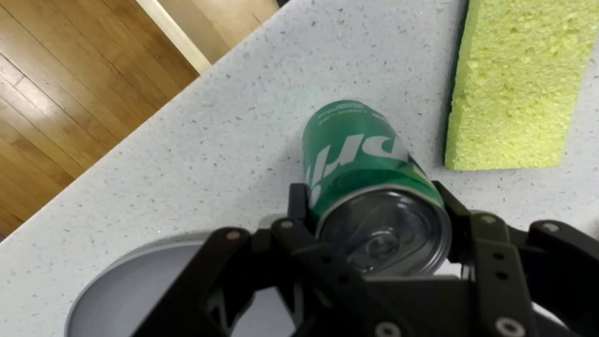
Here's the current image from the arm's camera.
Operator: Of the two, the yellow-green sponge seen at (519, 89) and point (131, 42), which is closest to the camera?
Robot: The yellow-green sponge seen at (519, 89).
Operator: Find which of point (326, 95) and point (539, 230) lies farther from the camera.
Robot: Point (326, 95).
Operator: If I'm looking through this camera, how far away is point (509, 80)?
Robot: ~198 mm.
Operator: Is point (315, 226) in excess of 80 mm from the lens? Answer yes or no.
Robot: Yes.
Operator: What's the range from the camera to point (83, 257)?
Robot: ~252 mm.
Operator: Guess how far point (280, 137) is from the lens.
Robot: ~220 mm.
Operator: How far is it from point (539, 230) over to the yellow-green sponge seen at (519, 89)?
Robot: ~117 mm.
